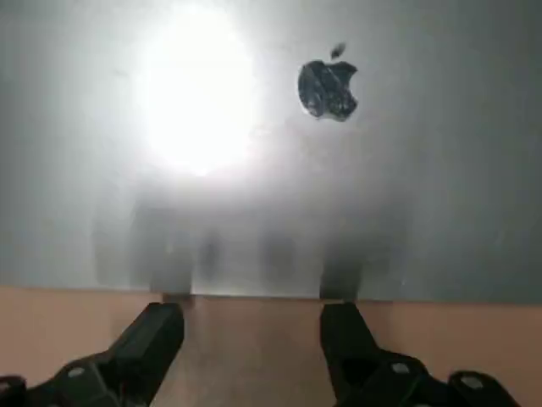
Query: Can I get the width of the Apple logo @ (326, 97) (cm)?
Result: 2.6 centimeters
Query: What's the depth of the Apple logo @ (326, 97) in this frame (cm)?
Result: 16.3 centimeters
